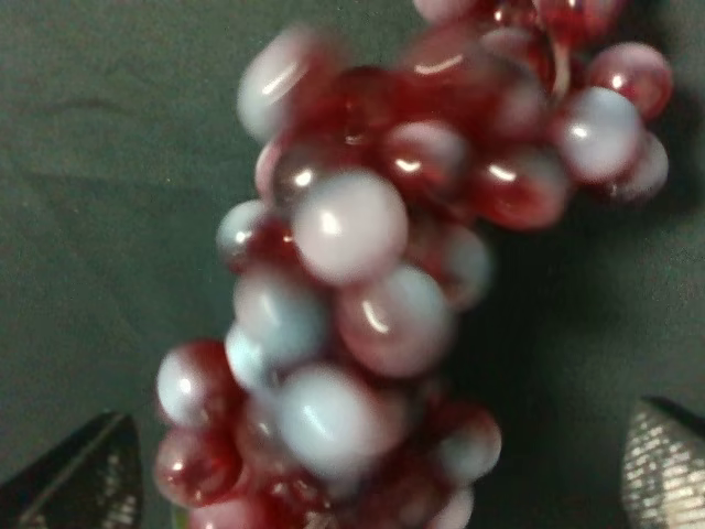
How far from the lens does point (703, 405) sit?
0.668 ft

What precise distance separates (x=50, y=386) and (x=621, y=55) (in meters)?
0.214

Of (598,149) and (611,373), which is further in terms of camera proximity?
(611,373)

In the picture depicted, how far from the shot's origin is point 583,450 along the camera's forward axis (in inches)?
8.28

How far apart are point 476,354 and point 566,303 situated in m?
0.032

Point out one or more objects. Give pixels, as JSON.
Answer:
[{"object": "grapes", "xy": [373, 276]}]

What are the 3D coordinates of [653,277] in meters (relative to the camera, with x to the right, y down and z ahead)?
(0.091, 0.002, 0.201)

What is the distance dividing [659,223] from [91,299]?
0.613 feet

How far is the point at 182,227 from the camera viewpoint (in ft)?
0.744

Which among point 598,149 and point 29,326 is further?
point 29,326

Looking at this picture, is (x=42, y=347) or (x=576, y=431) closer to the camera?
(x=576, y=431)

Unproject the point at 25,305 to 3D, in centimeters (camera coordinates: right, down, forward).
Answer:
(-11.6, 1.3, 23.9)

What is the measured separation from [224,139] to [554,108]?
4.31 inches

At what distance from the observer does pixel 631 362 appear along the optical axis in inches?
8.08

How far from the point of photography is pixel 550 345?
20.8cm

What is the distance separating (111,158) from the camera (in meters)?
0.228

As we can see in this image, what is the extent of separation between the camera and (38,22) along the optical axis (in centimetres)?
22.5

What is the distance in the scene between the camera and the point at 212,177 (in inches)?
8.77
